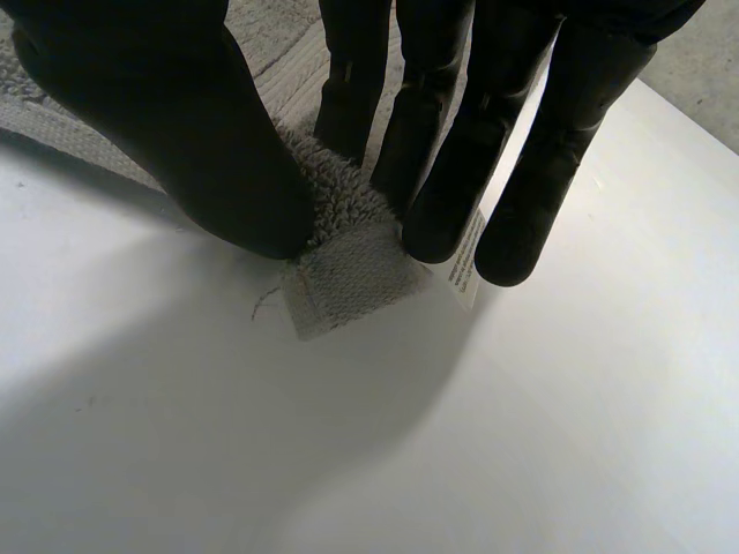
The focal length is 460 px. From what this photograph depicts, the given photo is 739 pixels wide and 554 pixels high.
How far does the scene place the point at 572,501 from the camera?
0.143 m

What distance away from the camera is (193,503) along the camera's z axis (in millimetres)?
106

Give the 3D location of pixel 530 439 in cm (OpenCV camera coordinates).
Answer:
(5.4, 5.4, 14.8)

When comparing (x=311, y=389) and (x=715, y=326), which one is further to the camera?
(x=715, y=326)

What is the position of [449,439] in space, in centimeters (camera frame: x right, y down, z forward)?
(2.6, 5.0, 13.8)

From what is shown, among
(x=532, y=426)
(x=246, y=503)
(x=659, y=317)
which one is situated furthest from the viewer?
(x=659, y=317)

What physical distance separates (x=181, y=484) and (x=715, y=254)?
0.316m

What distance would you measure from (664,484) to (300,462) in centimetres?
13.2

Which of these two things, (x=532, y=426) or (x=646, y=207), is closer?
(x=532, y=426)

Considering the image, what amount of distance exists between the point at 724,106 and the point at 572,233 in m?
0.443

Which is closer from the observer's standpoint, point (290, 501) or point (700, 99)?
point (290, 501)

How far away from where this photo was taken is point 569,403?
0.533 feet

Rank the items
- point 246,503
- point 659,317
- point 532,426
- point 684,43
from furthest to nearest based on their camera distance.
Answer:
1. point 684,43
2. point 659,317
3. point 532,426
4. point 246,503

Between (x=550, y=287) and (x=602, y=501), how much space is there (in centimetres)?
8.2

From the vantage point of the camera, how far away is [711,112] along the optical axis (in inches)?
20.16

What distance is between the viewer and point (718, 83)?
49.8 cm

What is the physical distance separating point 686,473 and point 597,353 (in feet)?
0.167

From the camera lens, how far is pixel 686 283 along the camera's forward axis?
0.239 metres

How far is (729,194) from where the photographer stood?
370 millimetres

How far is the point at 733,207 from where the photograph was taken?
0.352 metres

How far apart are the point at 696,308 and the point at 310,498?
8.63 inches

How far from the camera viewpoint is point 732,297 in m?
0.252

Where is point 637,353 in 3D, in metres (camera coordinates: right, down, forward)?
(0.116, 0.034, 0.192)
